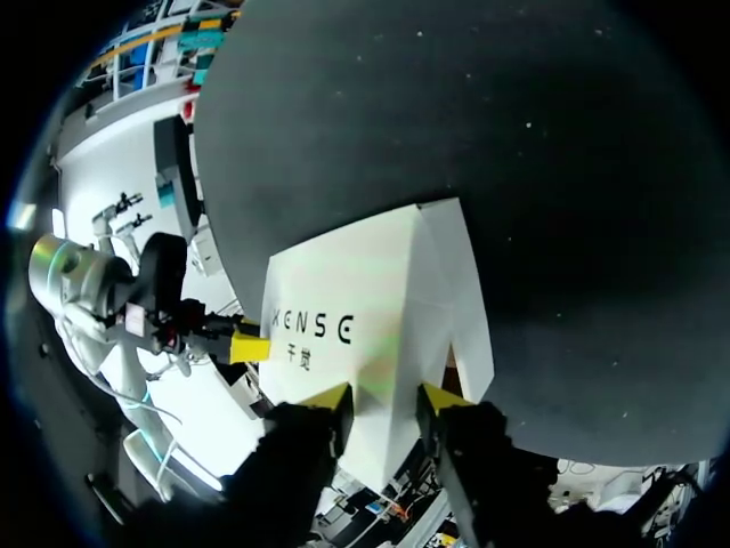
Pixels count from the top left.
- depth at the point at 236,241: 429mm.
- distance camera to the point at 215,332: 168mm.
- measured distance the point at 236,241 to the point at 486,223: 480mm.
